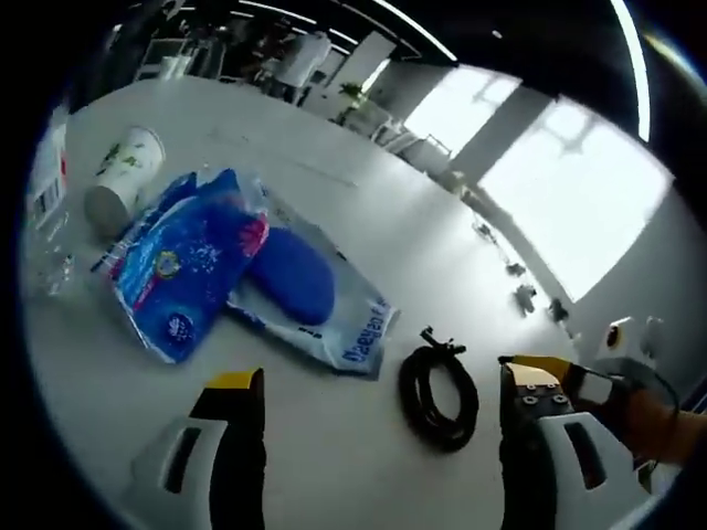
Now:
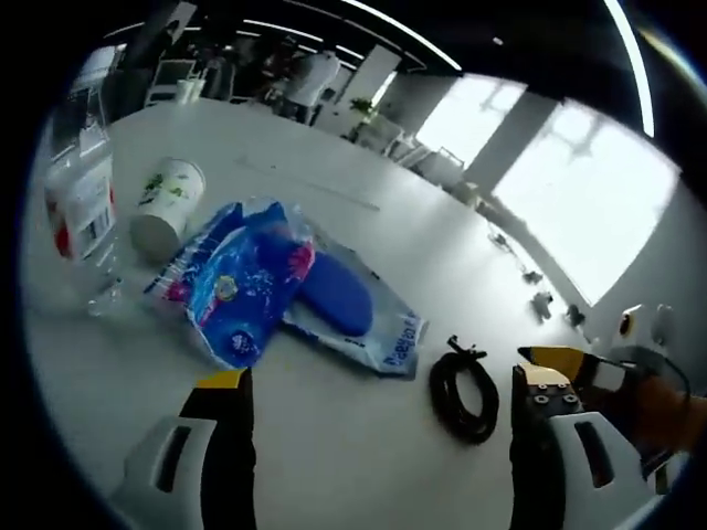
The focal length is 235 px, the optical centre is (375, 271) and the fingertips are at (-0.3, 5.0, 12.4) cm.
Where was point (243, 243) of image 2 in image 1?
[191, 215]
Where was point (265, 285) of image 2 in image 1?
[210, 262]
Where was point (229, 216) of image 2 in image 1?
[181, 187]
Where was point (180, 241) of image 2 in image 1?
[129, 214]
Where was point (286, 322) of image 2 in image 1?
[231, 306]
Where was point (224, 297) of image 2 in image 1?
[164, 275]
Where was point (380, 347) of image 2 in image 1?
[340, 338]
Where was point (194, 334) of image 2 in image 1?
[125, 316]
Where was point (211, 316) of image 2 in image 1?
[148, 296]
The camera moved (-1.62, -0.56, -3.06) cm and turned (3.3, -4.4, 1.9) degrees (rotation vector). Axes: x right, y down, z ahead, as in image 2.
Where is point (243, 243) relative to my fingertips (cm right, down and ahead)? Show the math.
In image 1: (191, 215)
Lens distortion: too large to triangulate
Depth by eye ~ 16.6 cm
Right of the camera ~ -10.6 cm
Down from the camera ~ -2.3 cm
Offset = (right, down, depth) - fingertips = (-10.6, -2.3, 16.6) - (-0.3, 5.0, 12.4) = (-10.3, -7.3, 4.2) cm
If I closed now, would that point be between the fingertips? no
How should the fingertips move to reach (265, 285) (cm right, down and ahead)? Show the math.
In image 1: (210, 262)
Lens distortion: too large to triangulate
Depth by eye ~ 17.3 cm
Right of the camera ~ -8.8 cm
Down from the camera ~ 1.1 cm
Offset = (right, down, depth) - fingertips = (-8.8, 1.1, 17.3) - (-0.3, 5.0, 12.4) = (-8.5, -3.9, 4.9) cm
If I closed now, would that point be between the fingertips? no
